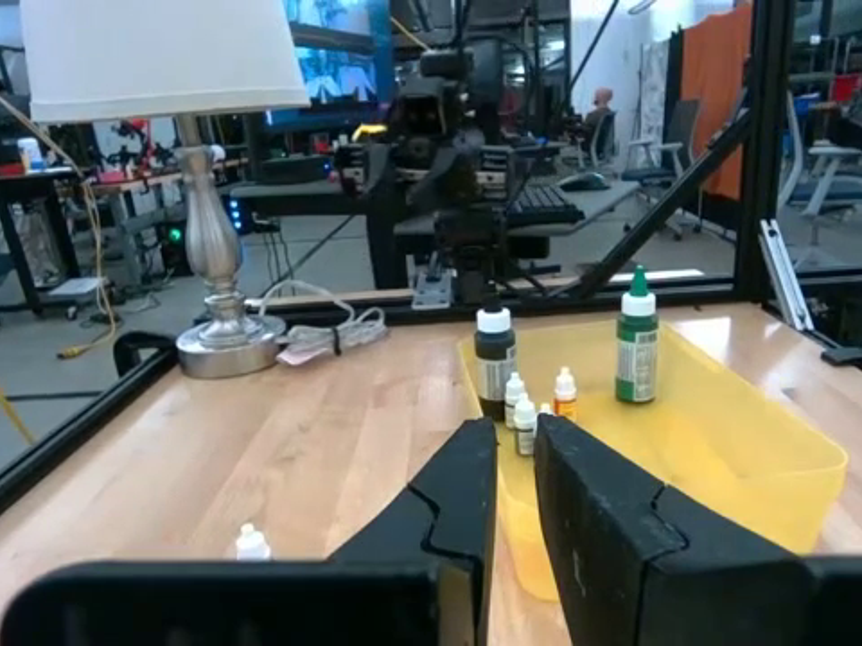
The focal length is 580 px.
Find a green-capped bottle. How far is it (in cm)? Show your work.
Pixel: (638, 302)
Edges: (637, 268), (637, 401)
Span in pixels = 401 − 268 = 133 px
True span ≈ 11.5 cm
Depth = focal length × true span ÷ span in pixels = 580 × 11.5 ÷ 133 = 50.2 cm
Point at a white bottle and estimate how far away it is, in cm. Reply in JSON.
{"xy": [252, 546], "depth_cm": 33.2}
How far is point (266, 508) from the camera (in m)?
0.414
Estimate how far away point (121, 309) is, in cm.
366.6
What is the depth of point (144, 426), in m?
0.549
